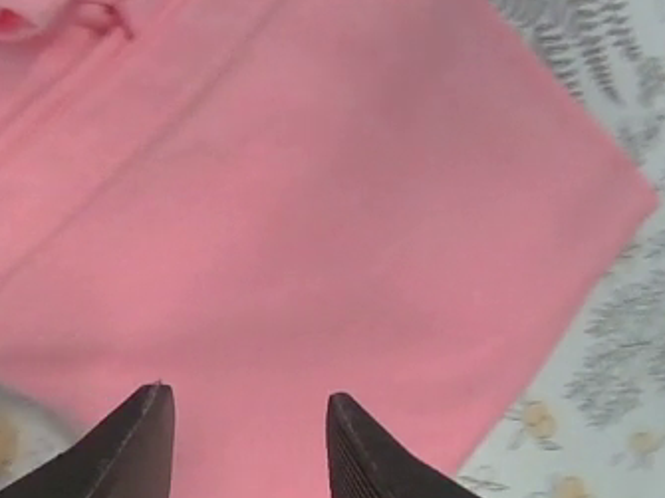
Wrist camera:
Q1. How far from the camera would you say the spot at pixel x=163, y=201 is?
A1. ~22.9 cm

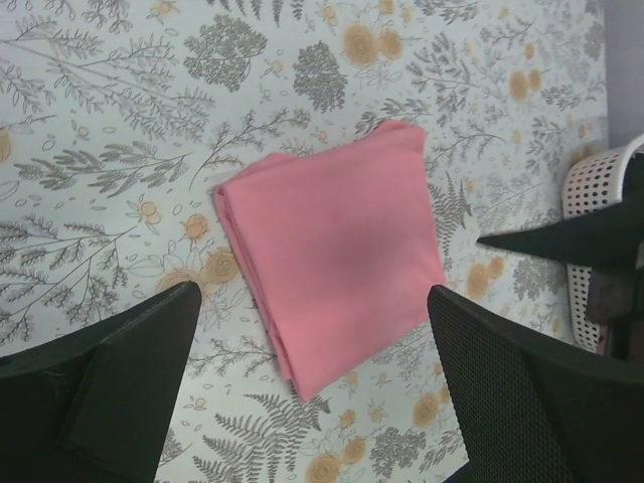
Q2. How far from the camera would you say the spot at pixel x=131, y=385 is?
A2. ~9.8 cm

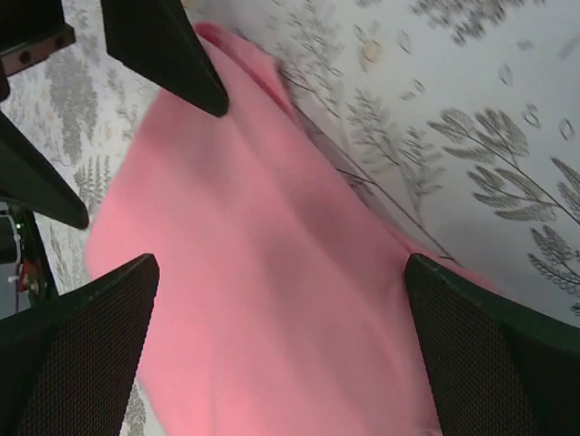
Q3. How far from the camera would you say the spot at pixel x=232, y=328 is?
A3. ~22.4 cm

